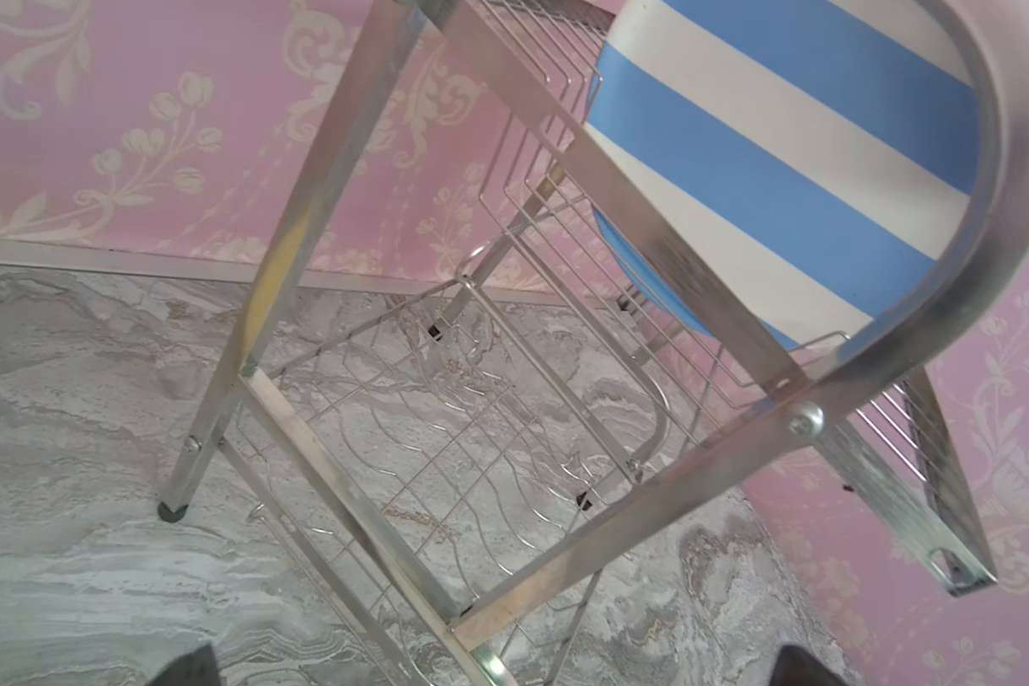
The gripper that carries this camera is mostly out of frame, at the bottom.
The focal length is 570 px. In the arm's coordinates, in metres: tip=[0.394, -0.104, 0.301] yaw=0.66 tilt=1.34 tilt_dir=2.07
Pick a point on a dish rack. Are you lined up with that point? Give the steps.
Dish rack: pixel (458, 467)
Going straight down, the gripper lands: below the picture
Error right in the picture ≈ 0.159 m
Error up in the picture ≈ 0.287 m
Picture right, in the arm's axes = (cos(yaw), sin(yaw)) = (cos(0.66), sin(0.66)) = (0.790, 0.613)
Picture up, in the arm's axes = (-sin(yaw), cos(yaw)) = (-0.613, 0.790)
Move = error right · picture right + error up · picture up = 0.159 · (0.790, 0.613) + 0.287 · (-0.613, 0.790) = (-0.050, 0.324) m
Target = tip + move = (0.394, -0.104) + (-0.050, 0.324) = (0.344, 0.220) m
Length of the move = √((-0.050)² + 0.324²) = 0.328 m
Lined up (within 0.02 m)? 0.328 ≥ 0.02, so no
